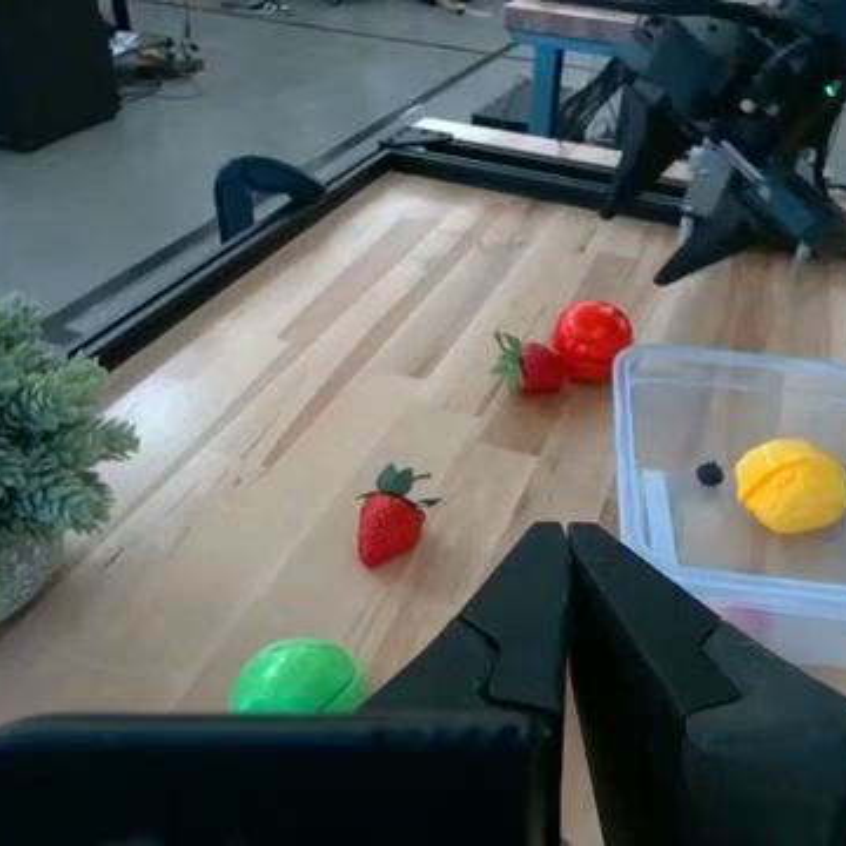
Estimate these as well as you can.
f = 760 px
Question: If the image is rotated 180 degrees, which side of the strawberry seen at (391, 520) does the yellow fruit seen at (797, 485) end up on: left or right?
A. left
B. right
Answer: A

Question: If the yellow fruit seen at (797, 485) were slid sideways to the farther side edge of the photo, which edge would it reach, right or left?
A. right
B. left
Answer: B

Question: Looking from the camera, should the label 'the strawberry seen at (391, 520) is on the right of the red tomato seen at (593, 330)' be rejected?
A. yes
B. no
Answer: A

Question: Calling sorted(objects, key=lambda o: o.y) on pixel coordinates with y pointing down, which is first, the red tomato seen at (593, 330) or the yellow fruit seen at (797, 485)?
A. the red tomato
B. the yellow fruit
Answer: A

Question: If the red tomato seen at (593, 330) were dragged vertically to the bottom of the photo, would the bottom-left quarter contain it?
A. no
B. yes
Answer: A

